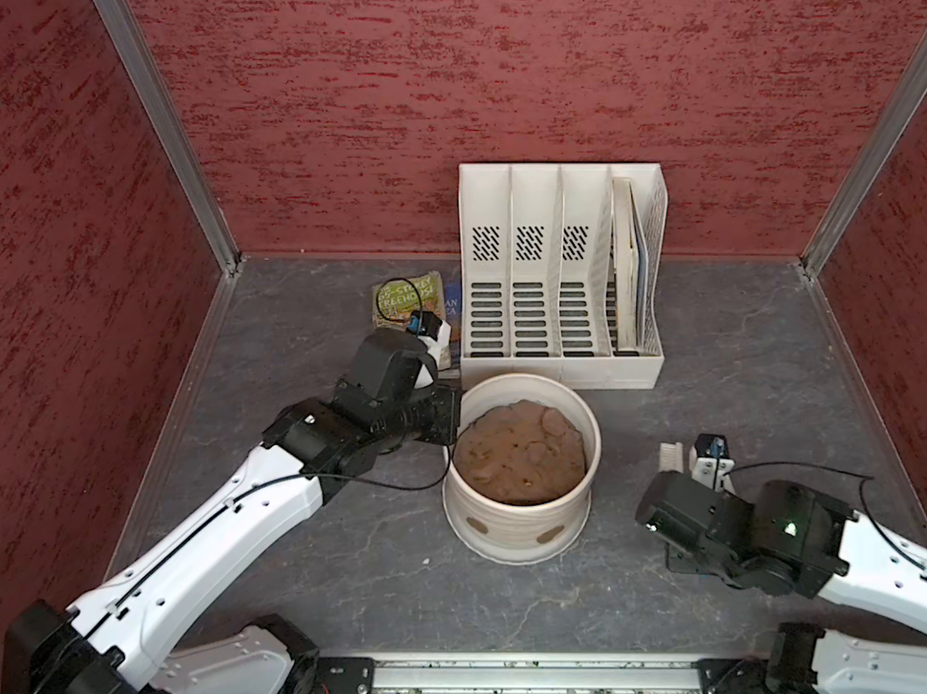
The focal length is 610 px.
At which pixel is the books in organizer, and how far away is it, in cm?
(630, 257), 91.8 cm
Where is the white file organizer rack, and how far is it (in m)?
(564, 267), 1.164 m
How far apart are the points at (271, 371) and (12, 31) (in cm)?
58.2
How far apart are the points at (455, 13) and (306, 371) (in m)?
0.631
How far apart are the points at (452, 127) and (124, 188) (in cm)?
51.9
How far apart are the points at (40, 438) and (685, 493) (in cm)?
76.3
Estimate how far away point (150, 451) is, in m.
1.012
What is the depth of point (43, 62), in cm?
76.2
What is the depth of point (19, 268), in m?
0.722
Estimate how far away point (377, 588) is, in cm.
84.1
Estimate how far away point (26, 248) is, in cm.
73.5
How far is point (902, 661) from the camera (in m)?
0.578
